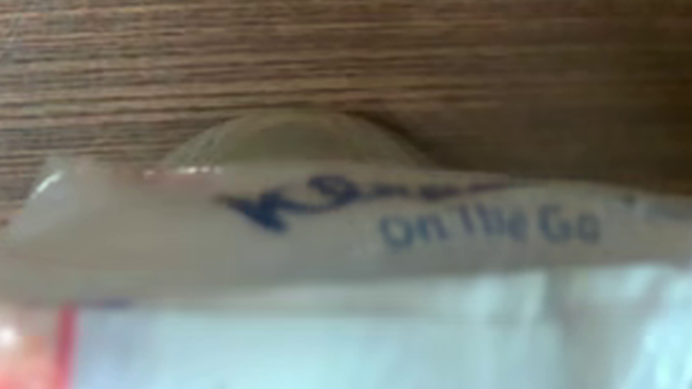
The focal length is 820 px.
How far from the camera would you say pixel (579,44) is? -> 14.5 centimetres
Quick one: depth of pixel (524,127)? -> 14.8 centimetres
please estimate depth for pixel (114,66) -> 13.8 centimetres
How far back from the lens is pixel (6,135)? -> 13.9 centimetres
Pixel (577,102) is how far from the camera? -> 14.8 centimetres
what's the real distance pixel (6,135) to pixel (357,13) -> 6.3 centimetres
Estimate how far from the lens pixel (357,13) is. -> 14.0 centimetres
